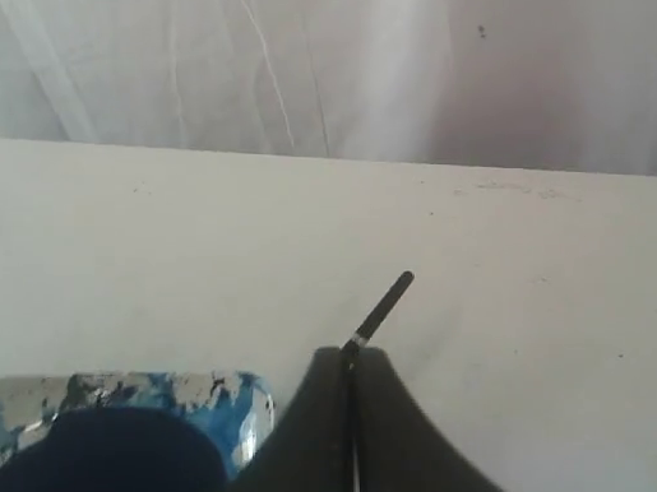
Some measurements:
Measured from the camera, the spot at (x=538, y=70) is 562 mm away.
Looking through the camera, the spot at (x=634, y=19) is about 505 mm away.
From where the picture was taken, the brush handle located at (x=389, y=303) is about 385 mm away.
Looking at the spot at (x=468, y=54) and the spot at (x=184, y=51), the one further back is the spot at (x=184, y=51).
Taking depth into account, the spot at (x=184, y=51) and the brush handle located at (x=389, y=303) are 491 mm apart.
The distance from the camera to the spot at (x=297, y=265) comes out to 501 mm.
